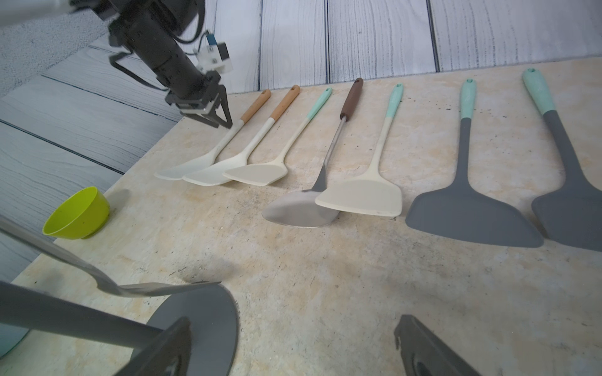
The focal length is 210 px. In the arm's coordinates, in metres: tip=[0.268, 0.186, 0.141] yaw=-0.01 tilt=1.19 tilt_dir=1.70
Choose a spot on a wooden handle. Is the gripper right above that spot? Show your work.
Wooden handle: at (228, 139)
Where the gripper would land: (342, 356)
Error right in the image ≈ -0.209 m
Error up in the image ≈ 0.381 m
Image right, in the arm's axes = (cos(yaw), sin(yaw)) = (cos(-0.01), sin(-0.01)) = (1.000, -0.010)
Image up, in the arm's axes = (-sin(yaw), cos(yaw)) = (0.010, 1.000)
Move = error right × image right + error up × image up = -0.209 × (1.000, -0.010) + 0.381 × (0.010, 1.000) = (-0.205, 0.383) m
Target = tip + move = (0.268, 0.186) + (-0.205, 0.383) = (0.063, 0.569) m
Length of the move = √((-0.205)² + 0.383²) = 0.434 m
Lined up (within 0.02 m)? 0.434 ≥ 0.02, so no
